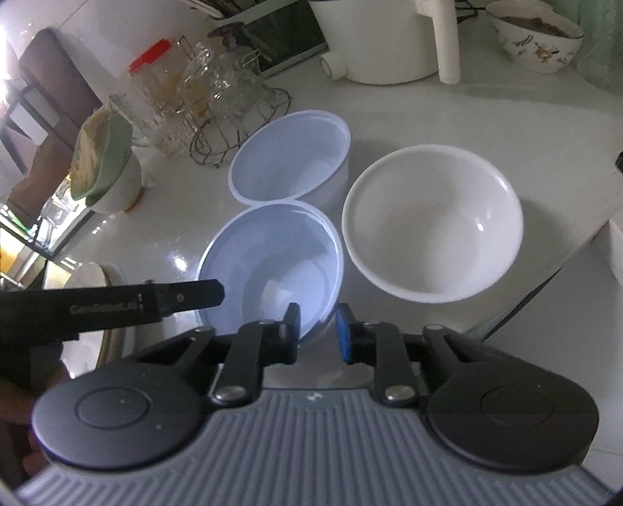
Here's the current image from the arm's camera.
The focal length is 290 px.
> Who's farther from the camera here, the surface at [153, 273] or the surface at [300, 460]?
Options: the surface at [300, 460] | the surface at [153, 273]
the surface at [153, 273]
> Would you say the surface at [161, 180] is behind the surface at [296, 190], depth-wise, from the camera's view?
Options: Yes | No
Yes
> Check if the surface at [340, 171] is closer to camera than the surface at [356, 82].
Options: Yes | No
Yes
